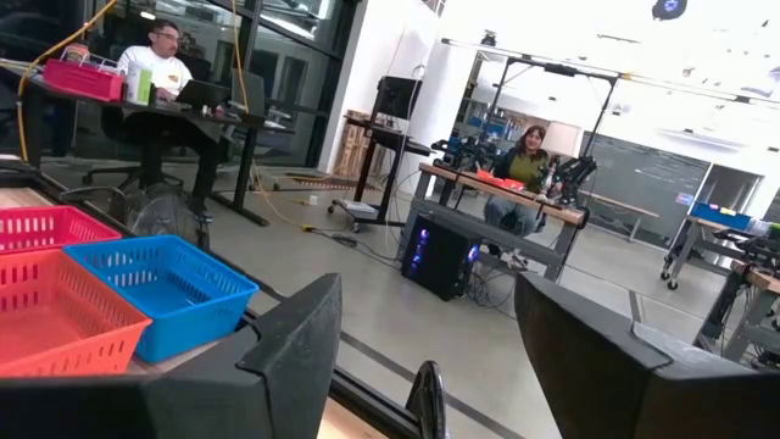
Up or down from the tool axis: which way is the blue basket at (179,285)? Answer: Down
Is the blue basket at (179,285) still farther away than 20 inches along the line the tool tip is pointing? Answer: No
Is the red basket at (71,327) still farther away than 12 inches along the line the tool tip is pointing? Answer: No
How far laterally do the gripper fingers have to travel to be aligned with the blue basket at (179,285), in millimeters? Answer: Left 265 millimeters
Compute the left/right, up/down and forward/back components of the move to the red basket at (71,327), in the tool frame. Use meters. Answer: Left 0.303 meters, then down 0.158 meters, then forward 0.198 meters
